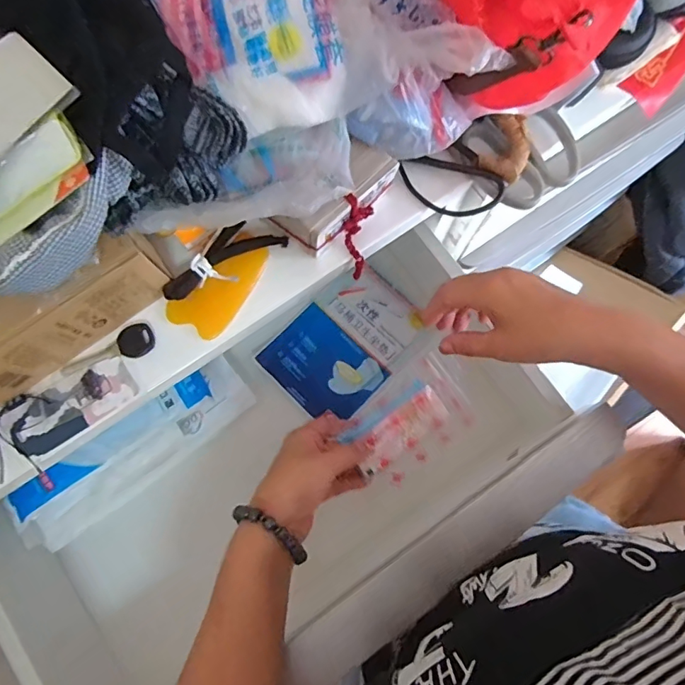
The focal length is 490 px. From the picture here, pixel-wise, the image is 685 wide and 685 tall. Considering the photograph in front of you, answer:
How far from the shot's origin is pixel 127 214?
302 millimetres

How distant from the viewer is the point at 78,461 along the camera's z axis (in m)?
0.451

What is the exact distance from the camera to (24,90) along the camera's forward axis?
0.257 meters

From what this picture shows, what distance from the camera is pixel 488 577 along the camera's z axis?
349 millimetres

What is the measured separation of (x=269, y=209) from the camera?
327 millimetres

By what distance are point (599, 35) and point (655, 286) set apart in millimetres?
915

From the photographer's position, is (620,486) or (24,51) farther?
(620,486)

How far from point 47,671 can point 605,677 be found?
43.1 cm

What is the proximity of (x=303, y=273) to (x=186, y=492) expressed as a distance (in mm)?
379

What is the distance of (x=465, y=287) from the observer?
1.229 feet

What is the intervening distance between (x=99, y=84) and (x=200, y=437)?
1.154 feet

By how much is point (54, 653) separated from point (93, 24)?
0.482 metres

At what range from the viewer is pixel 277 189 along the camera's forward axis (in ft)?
1.057

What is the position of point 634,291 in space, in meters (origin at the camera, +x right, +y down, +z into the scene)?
(0.626, -0.109, 1.043)

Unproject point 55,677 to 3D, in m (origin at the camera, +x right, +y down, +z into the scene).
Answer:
(-0.243, 0.284, 0.412)

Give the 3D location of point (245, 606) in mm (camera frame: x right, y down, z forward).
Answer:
(-66, 180, 331)

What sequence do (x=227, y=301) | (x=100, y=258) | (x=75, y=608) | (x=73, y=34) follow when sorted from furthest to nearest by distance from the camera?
(x=75, y=608), (x=227, y=301), (x=100, y=258), (x=73, y=34)

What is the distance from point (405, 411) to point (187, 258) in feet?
0.770

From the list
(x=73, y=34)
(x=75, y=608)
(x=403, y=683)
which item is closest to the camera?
(x=73, y=34)

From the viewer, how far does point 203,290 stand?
390 mm

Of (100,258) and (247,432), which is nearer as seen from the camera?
(100,258)

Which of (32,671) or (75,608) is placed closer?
(32,671)

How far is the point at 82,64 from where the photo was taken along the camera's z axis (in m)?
0.256
